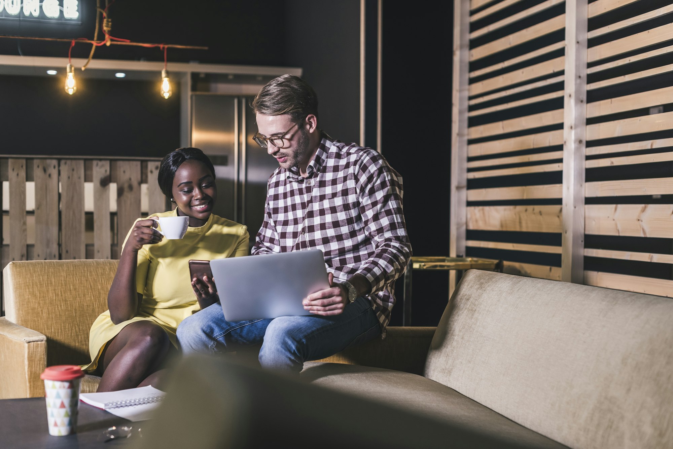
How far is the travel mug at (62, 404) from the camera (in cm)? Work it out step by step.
Opposite edges: (59, 365), (70, 434)
Physical size ≈ 15.5 cm
Apparent size = √((70 - 59)² + (434 - 365)²) = 70 px
Focal length ≈ 600 px
Distance = focal length × physical size / apparent size = 600 × 15.5 / 70 = 132.9 cm
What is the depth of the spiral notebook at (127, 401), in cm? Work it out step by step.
Opposite edges: (84, 401), (164, 392)
Physical size ≈ 21.3 cm
Apparent size = √((164 - 84)² + (401 - 392)²) = 81 px
Distance = focal length × physical size / apparent size = 600 × 21.3 / 81 = 157.8 cm
